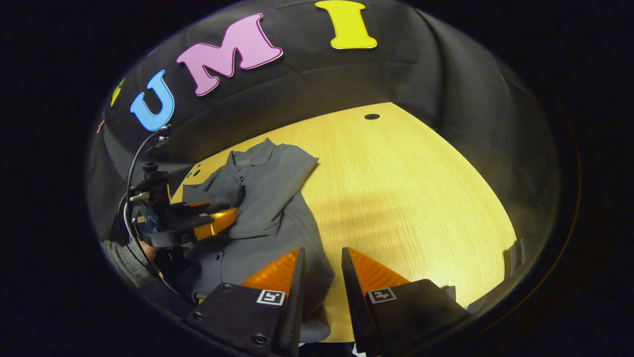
The point at (187,179) closer than the pale wooden table located at (396,188)? (yes/no)
no

From the camera's viewpoint, is the point at (232,78) closer in than the point at (376,83)? (yes/no)
yes

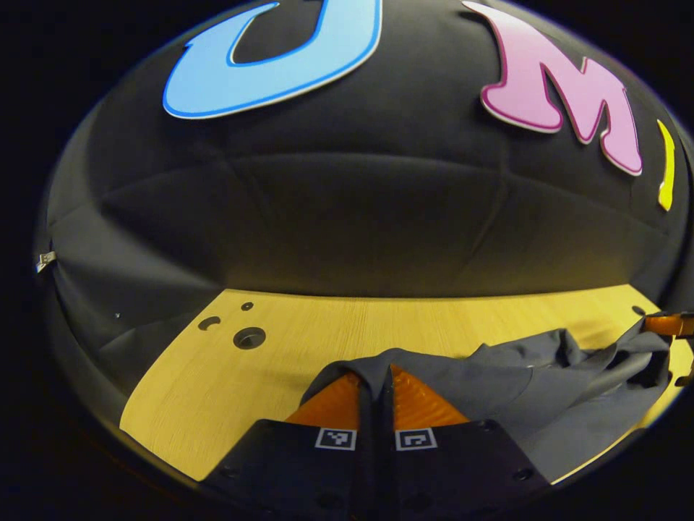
The point at (280,329) closer than the pale wooden worktop located at (220,384)? (yes/no)
no

From the camera's viewpoint, is the point at (457,106) closer in than the black cloth wall located at (364,216)? (yes/no)
yes

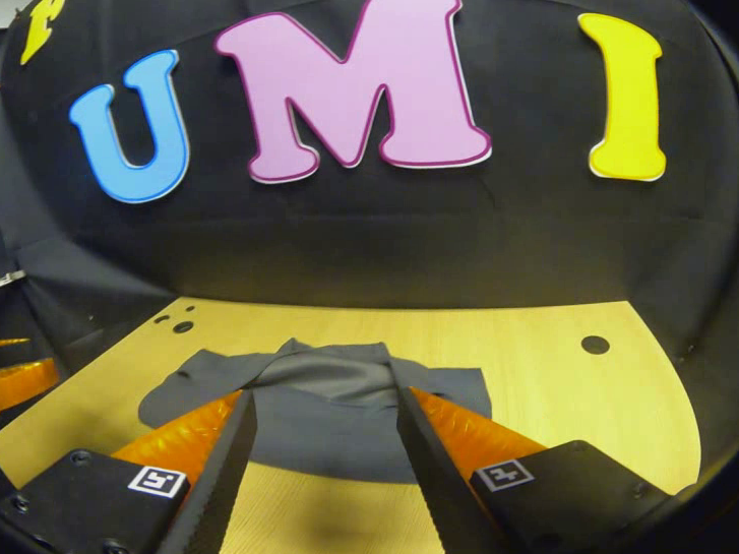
The point at (171,435) closer than the garment located at (314,401)? (yes/no)
yes

From the camera's viewpoint, is the point at (470,399) closer in than the point at (489,254)? (yes/no)
yes

